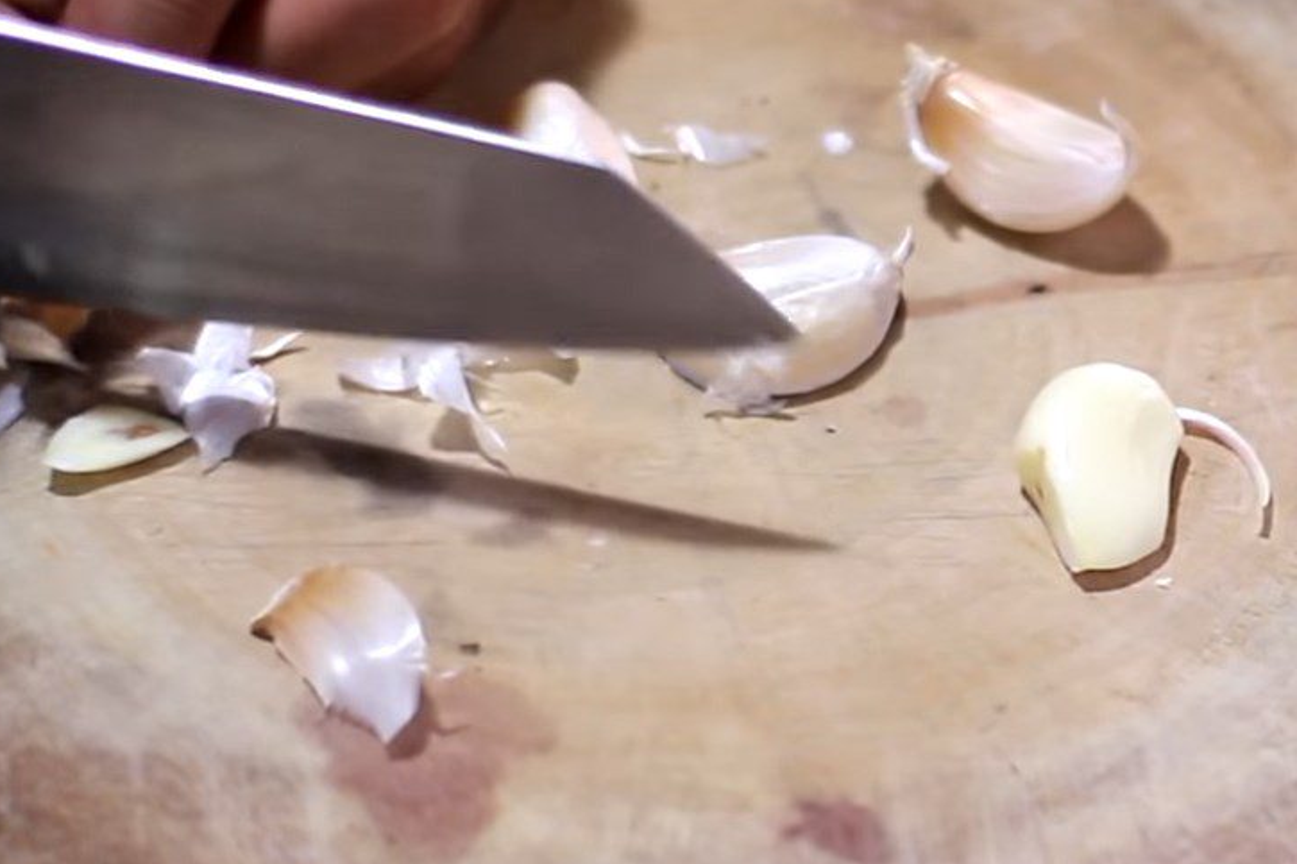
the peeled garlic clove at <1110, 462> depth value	337 millimetres
